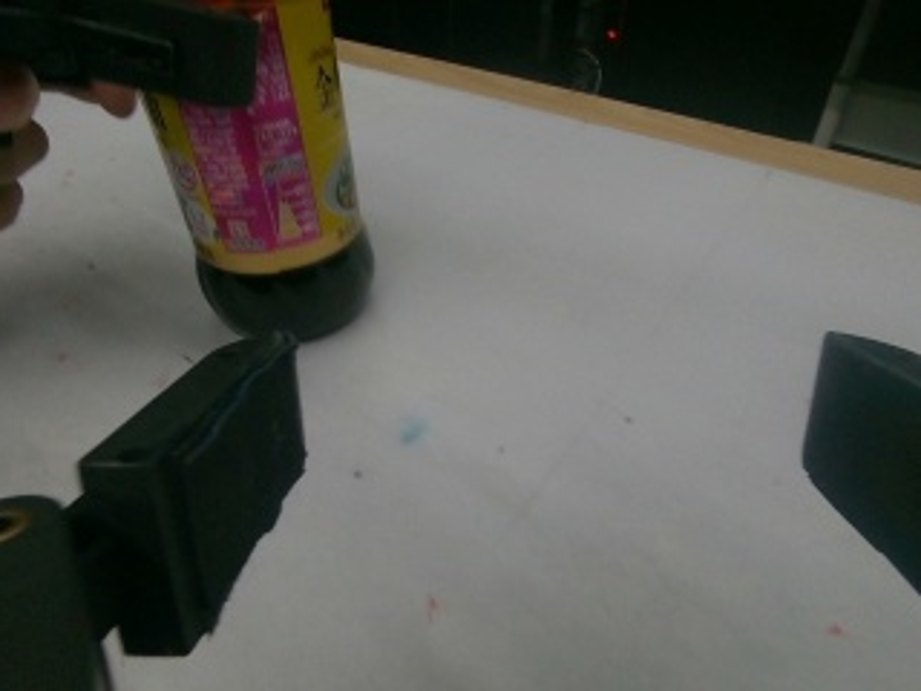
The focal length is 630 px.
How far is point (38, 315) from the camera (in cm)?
25.0
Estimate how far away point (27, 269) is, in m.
0.273
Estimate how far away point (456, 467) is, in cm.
19.6
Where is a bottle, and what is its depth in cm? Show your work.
Pixel: (260, 156)
Opposite edges: (173, 185), (349, 154)
Size in the image = √((349 − 173)² + (185 − 154)²) = 179 px
Physical size ≈ 5.6 cm
Distance = focal length × physical size ÷ size in the image = 630 × 5.6 ÷ 179 = 19.7 cm
